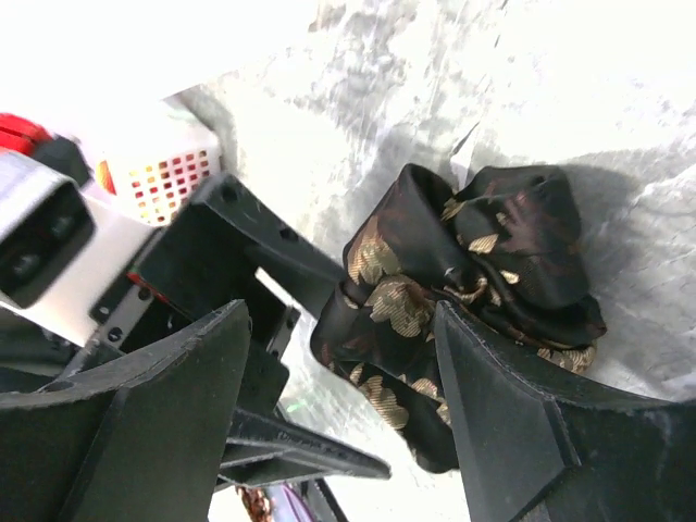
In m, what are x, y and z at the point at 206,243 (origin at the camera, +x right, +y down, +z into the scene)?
(-0.069, -0.007, 0.197)

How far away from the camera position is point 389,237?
0.156 metres

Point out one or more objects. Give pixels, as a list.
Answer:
- tie [479, 261]

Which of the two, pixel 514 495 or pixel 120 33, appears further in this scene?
pixel 120 33

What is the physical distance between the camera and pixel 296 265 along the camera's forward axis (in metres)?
0.200

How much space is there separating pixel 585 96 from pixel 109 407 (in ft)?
0.435

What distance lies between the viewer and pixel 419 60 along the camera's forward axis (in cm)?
16.7

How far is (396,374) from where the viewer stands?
0.504 ft

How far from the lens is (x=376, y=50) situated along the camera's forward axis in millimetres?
187

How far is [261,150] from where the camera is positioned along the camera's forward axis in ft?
1.128

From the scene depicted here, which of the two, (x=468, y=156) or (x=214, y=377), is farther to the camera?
(x=468, y=156)

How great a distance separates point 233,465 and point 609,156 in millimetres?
194

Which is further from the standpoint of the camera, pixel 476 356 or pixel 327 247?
pixel 327 247

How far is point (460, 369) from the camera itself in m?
0.116

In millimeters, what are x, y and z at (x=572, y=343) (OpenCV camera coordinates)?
(66, 26, 129)

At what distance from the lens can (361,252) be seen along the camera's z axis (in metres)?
0.161

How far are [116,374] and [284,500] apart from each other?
0.606 metres

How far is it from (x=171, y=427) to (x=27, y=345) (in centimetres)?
16.4
